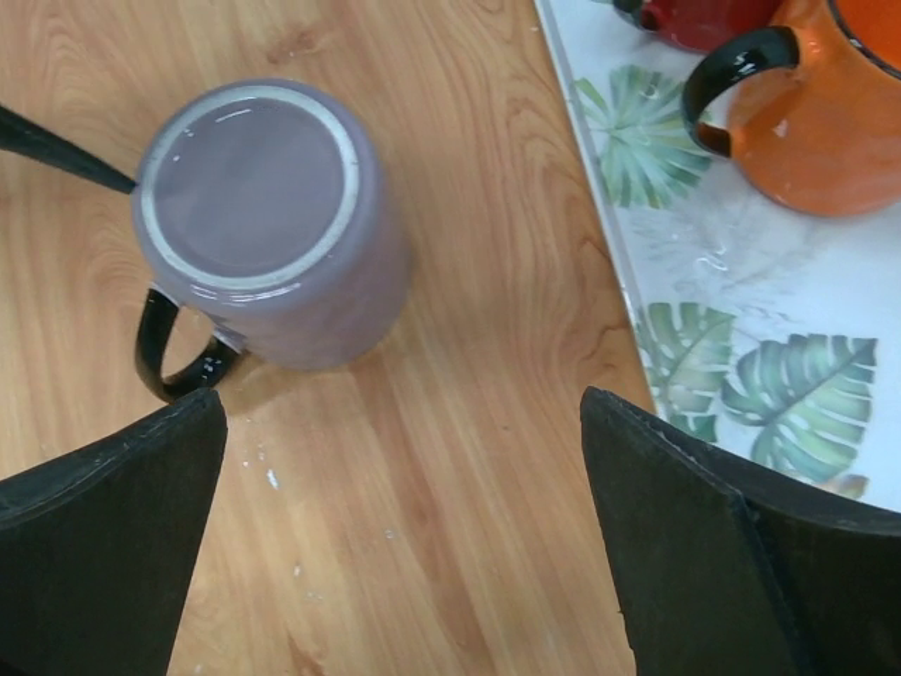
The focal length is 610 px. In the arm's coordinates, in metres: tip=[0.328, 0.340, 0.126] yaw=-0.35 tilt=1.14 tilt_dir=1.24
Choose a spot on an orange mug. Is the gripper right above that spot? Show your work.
Orange mug: at (877, 104)
Spot straight below the gripper: (402, 444)
Error right in the image ≈ 0.151 m
Error up in the image ≈ 0.094 m
Image right, in the arm's axes = (cos(yaw), sin(yaw)) = (cos(-0.35), sin(-0.35)) = (0.939, -0.343)
Image up, in the arm's axes = (-sin(yaw), cos(yaw)) = (0.343, 0.939)
Move = error right * image right + error up * image up = 0.151 * (0.939, -0.343) + 0.094 * (0.343, 0.939) = (0.174, 0.036) m
Goal = tip + move = (0.328, 0.340) + (0.174, 0.036) = (0.502, 0.376) m
Distance to move = sqrt(0.174^2 + 0.036^2) = 0.178 m
Lined up (within 0.02 m)? 0.178 >= 0.02, so no
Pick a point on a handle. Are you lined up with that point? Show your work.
Handle: at (765, 49)
Spot straight below the gripper: (402, 444)
Error right in the image ≈ 0.120 m
Error up in the image ≈ 0.116 m
Image right, in the arm's axes = (cos(yaw), sin(yaw)) = (cos(-0.35), sin(-0.35)) = (0.939, -0.343)
Image up, in the arm's axes = (-sin(yaw), cos(yaw)) = (0.343, 0.939)
Move = error right * image right + error up * image up = 0.120 * (0.939, -0.343) + 0.116 * (0.343, 0.939) = (0.152, 0.068) m
Goal = tip + move = (0.328, 0.340) + (0.152, 0.068) = (0.480, 0.408) m
Distance to move = sqrt(0.152^2 + 0.068^2) = 0.167 m
Lined up (within 0.02 m)? 0.167 >= 0.02, so no
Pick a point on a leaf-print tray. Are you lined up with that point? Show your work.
Leaf-print tray: at (822, 324)
Spot straight below the gripper: (402, 444)
Error right in the image ≈ 0.172 m
Error up in the image ≈ 0.046 m
Image right, in the arm's axes = (cos(yaw), sin(yaw)) = (cos(-0.35), sin(-0.35)) = (0.939, -0.343)
Image up, in the arm's axes = (-sin(yaw), cos(yaw)) = (0.343, 0.939)
Move = error right * image right + error up * image up = 0.172 * (0.939, -0.343) + 0.046 * (0.343, 0.939) = (0.177, -0.016) m
Goal = tip + move = (0.328, 0.340) + (0.177, -0.016) = (0.505, 0.324) m
Distance to move = sqrt(0.177^2 + (-0.016)^2) = 0.178 m
Lined up (within 0.02 m)? 0.178 >= 0.02, so no
